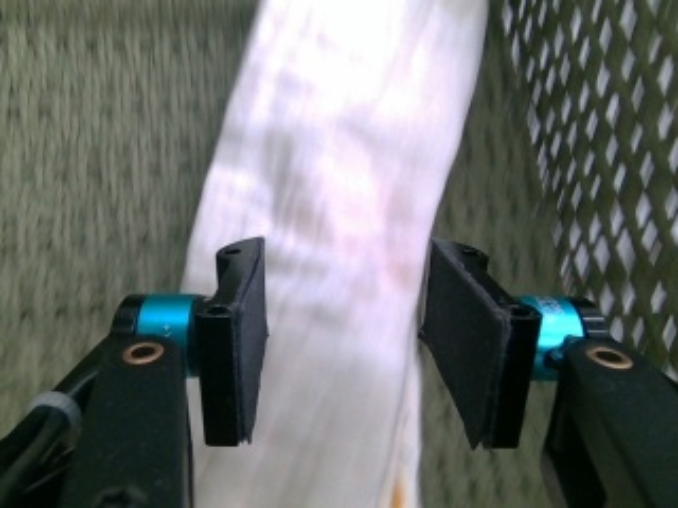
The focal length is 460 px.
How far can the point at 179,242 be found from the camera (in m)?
0.153

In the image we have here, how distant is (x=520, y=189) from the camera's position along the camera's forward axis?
0.640ft

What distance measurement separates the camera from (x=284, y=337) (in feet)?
0.491

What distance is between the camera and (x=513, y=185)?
0.639 feet

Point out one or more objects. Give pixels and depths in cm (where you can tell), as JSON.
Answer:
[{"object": "cloth", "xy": [342, 159]}, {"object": "basket floor", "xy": [13, 159], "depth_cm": 14.6}]

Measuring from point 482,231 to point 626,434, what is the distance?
13.3cm

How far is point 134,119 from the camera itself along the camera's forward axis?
0.525 ft

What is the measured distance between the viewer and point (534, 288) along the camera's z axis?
18.4cm

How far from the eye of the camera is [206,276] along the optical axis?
147 millimetres

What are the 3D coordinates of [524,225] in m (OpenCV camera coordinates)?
(0.074, -0.011, 0.191)

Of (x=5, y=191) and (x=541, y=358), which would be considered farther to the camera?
(x=5, y=191)

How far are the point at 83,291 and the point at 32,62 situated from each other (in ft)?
0.284

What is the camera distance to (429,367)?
16.7cm

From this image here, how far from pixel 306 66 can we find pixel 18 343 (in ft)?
0.453

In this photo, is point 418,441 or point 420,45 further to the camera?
point 420,45

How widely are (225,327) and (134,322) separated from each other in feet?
0.055

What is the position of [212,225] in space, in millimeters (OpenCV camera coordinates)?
(-43, -10, 153)

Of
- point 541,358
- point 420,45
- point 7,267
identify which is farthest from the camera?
point 420,45
